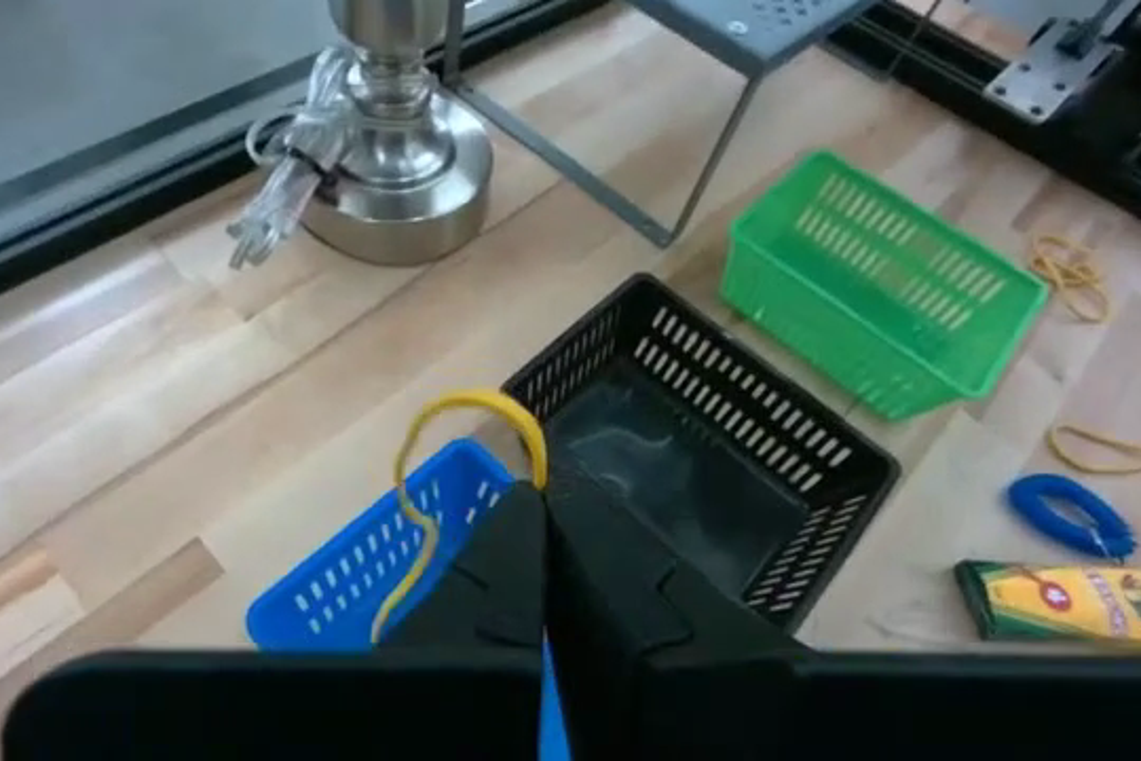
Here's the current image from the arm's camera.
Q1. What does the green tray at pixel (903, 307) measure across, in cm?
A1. My estimate is 15.2 cm.

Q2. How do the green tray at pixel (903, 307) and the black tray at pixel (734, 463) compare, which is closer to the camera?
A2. The black tray is the nearer one.

